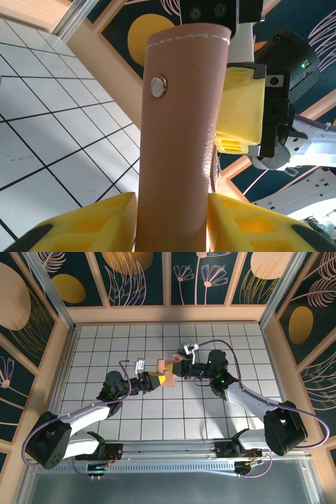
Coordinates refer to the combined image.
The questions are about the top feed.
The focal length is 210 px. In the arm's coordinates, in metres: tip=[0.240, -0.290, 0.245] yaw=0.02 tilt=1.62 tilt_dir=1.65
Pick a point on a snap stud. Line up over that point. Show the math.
Snap stud: pixel (158, 86)
Spot straight below the gripper: (170, 202)
Offset right in the image ≈ -0.041 m
Offset up in the image ≈ 0.000 m
Image right, in the arm's axes = (cos(yaw), sin(yaw)) = (cos(0.02), sin(0.02)) = (1.000, 0.020)
Image up, in the arm's axes = (-sin(yaw), cos(yaw)) = (-0.020, 1.000)
Move = offset right * image right + offset up * image up = -0.041 * (1.000, 0.020) + 0.000 * (-0.020, 1.000) = (-0.041, -0.001) m
Goal = tip + move = (0.240, -0.290) + (-0.041, -0.001) = (0.199, -0.291) m
Length of the move = sqrt((-0.041)^2 + (-0.001)^2) = 0.041 m
Lined up before the move (within 0.02 m)? 0.041 >= 0.02, so no
